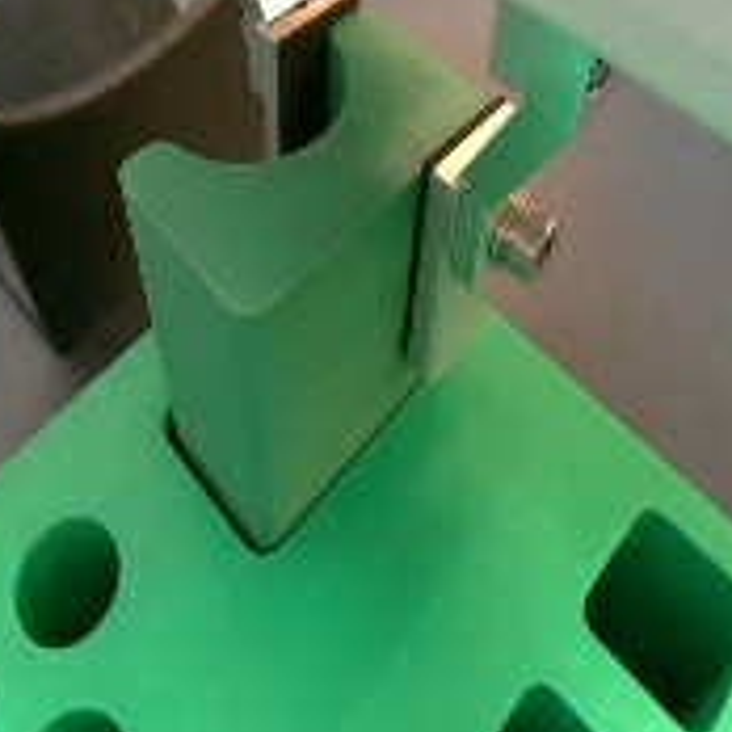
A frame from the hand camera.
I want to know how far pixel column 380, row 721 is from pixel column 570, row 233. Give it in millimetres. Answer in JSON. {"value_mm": 171}
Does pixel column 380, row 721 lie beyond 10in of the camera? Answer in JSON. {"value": false}
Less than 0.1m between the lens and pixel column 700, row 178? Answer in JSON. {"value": false}
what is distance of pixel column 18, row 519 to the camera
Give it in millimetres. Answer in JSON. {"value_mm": 137}
